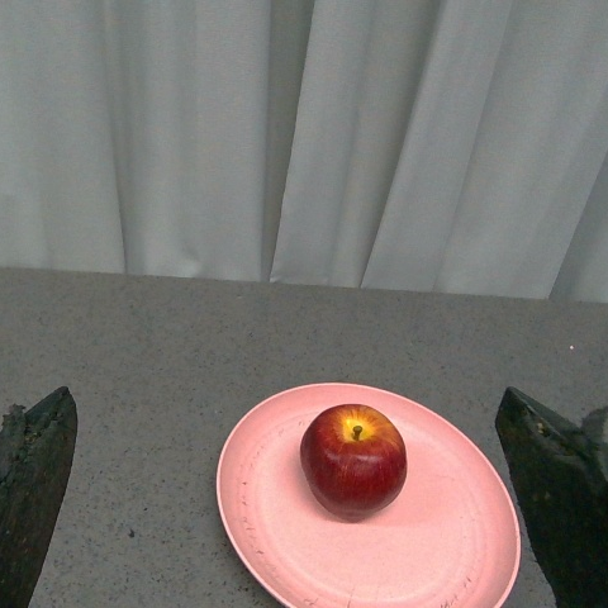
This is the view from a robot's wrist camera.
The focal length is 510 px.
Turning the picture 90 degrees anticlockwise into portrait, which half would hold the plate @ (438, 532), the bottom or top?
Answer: top
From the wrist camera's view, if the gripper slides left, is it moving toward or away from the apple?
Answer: away from
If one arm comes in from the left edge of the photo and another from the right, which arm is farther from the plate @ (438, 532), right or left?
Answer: left
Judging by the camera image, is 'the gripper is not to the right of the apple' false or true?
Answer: true
